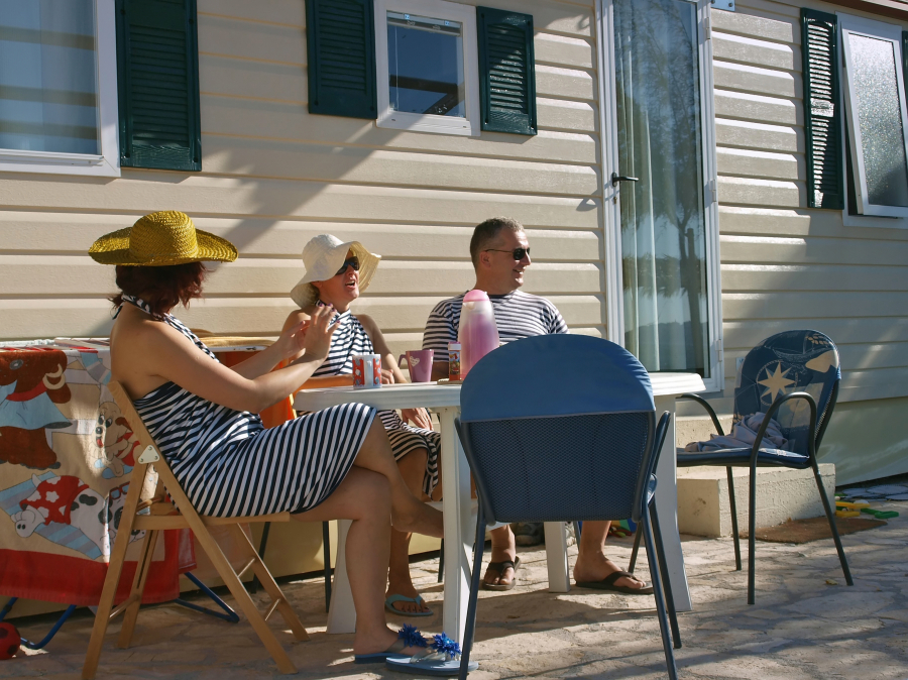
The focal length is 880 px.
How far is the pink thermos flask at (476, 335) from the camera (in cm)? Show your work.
Endpoints: (478, 289), (462, 380)
True size ≈ 28.5 cm
Apparent size = √((478 − 462)² + (380 − 289)²) = 92 px
Distance from the camera = focal length × true size ÷ apparent size = 880 × 28.5 ÷ 92 = 272.6 cm
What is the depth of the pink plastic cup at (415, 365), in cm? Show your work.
Endpoints: (397, 364), (432, 364)
True size ≈ 11.1 cm
Apparent size = 432 − 397 = 35 px
Distance from the camera = focal length × true size ÷ apparent size = 880 × 11.1 ÷ 35 = 279.1 cm
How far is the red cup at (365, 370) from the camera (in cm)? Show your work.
Endpoints: (366, 353), (366, 388)
True size ≈ 10.2 cm
Apparent size = 388 − 353 = 35 px
Distance from the camera = focal length × true size ÷ apparent size = 880 × 10.2 ÷ 35 = 256.5 cm
